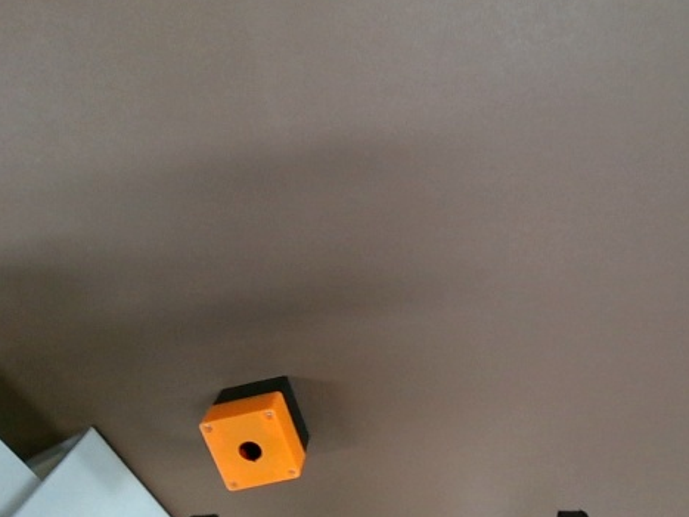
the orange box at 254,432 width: 9.1 cm
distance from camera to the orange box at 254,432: 51.5 cm
